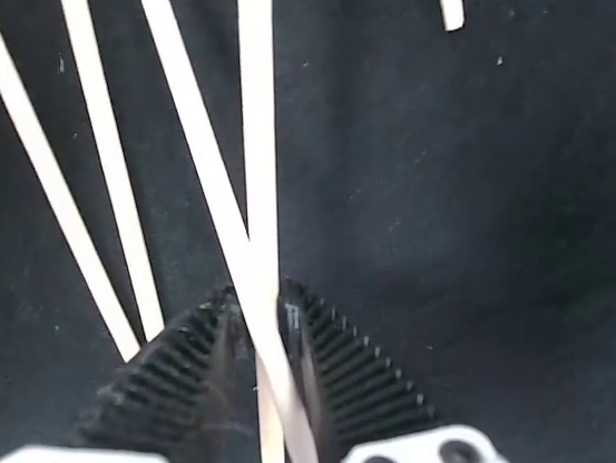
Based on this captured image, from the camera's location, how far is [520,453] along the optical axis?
0.192 metres

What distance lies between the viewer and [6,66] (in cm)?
13.1

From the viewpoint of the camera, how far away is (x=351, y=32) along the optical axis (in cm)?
13.5

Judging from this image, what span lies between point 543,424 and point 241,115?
15.4cm

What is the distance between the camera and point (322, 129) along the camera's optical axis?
0.470 feet

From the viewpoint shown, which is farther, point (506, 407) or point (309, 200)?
point (506, 407)

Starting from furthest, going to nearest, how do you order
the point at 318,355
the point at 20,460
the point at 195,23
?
the point at 195,23
the point at 318,355
the point at 20,460

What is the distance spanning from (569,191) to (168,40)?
12.5 cm

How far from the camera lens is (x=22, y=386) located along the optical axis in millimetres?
165

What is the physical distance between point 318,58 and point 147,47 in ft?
0.148

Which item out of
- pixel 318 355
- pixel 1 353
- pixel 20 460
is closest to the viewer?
pixel 20 460

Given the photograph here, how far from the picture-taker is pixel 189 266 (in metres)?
0.155

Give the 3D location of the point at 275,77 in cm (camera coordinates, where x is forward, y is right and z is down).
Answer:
(13.7, -0.9, -4.2)

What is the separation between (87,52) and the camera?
131mm

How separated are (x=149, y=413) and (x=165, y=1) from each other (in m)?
0.099

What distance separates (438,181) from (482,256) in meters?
0.030

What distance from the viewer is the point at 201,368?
9.7 cm

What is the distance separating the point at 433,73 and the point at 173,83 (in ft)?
0.234

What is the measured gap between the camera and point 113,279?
154 mm

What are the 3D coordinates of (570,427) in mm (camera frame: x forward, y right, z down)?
(189, 97, 72)

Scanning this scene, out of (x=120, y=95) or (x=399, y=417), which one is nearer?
(x=399, y=417)

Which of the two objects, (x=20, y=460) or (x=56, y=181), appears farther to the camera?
(x=56, y=181)

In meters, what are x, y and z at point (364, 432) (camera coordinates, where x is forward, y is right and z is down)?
(0.086, 0.010, 0.034)
